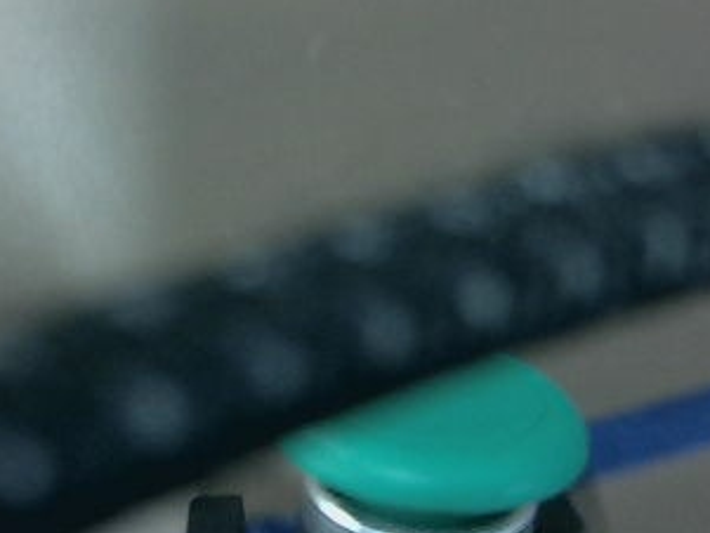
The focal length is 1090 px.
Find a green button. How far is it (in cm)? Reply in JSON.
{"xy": [484, 439], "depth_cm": 12.9}
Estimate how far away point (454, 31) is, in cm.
15.7
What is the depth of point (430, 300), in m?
0.15
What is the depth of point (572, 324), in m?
0.16
